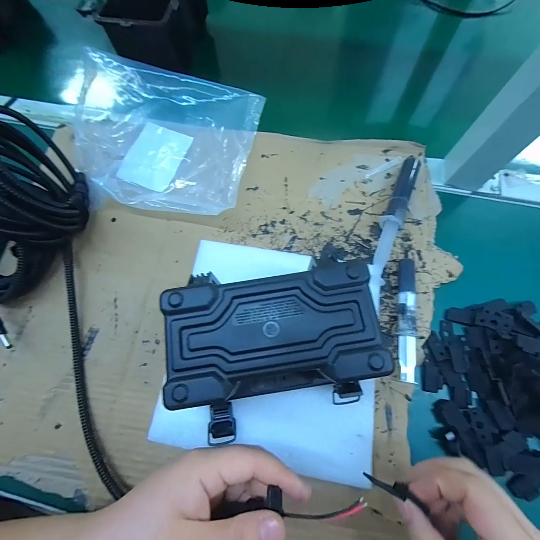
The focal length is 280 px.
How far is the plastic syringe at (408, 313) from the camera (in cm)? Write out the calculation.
Endpoints: (407, 258), (407, 383)
Real size ≈ 12.6 cm
Size in pixels = 383 − 258 = 125 px
Depth = focal length × real size ÷ size in pixels = 280 × 12.6 ÷ 125 = 28.2 cm
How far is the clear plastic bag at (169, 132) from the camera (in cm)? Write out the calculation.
Endpoints: (74, 117), (246, 164)
Real size ≈ 22.5 cm
Size in pixels = √((246 − 74)² + (164 − 117)²) = 178 px
Depth = focal length × real size ÷ size in pixels = 280 × 22.5 ÷ 178 = 35.4 cm
